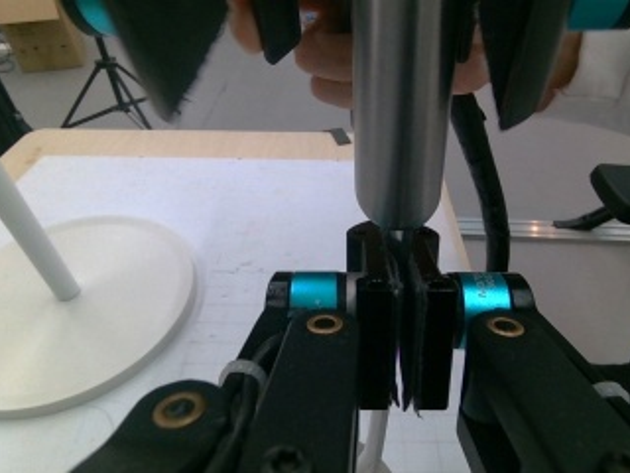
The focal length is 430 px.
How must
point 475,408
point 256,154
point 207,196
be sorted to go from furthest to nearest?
point 256,154 → point 207,196 → point 475,408

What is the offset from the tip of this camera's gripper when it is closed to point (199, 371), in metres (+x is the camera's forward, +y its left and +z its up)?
(0.227, 0.107, -0.098)

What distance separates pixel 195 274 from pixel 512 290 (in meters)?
0.36

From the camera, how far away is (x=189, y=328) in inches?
14.54

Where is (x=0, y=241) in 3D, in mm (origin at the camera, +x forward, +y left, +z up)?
(454, 316, -5)

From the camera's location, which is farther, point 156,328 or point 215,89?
point 215,89

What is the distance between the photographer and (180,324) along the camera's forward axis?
0.37 m

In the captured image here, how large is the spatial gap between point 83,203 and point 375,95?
488 millimetres

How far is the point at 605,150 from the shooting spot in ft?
5.92

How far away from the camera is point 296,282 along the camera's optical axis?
8.6 cm

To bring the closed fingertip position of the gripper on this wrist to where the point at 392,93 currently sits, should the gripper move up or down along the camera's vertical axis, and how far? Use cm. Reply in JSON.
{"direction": "up", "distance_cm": 3.7}

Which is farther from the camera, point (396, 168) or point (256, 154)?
point (256, 154)

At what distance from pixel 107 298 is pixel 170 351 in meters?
0.08

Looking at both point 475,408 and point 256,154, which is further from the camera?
point 256,154

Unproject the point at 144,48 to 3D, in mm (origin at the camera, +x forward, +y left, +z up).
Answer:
(98, 38, 42)

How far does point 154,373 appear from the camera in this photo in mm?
340

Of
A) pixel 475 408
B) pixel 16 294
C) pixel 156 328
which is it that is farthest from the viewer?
pixel 16 294

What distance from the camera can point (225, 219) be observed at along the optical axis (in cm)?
47.4

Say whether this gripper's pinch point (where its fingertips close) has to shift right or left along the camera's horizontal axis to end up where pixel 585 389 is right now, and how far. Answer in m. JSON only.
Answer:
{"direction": "right", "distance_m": 0.018}

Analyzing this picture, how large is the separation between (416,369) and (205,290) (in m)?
0.34

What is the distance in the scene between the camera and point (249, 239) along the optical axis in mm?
449

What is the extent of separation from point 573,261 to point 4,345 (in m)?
1.54

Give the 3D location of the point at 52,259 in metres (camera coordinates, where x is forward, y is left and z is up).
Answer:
(0.353, 0.207, -0.018)

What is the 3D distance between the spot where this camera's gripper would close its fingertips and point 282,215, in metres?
0.37

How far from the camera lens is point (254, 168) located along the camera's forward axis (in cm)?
54.6

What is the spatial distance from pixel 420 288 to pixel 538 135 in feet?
7.03

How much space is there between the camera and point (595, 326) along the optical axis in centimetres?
119.9
